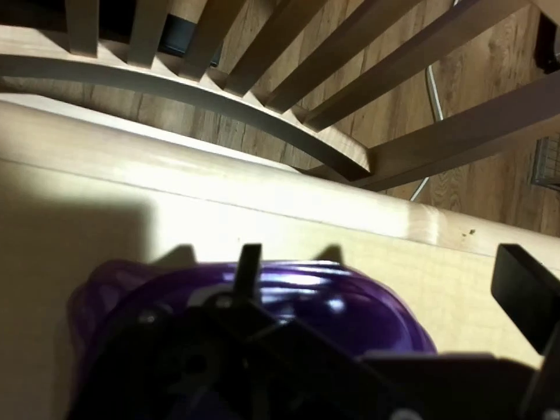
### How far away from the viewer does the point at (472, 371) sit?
Around 0.090 meters.

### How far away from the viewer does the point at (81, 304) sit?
Around 0.191 meters.

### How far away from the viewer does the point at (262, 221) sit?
Around 0.226 meters.

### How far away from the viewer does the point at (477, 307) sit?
Around 0.285 meters.

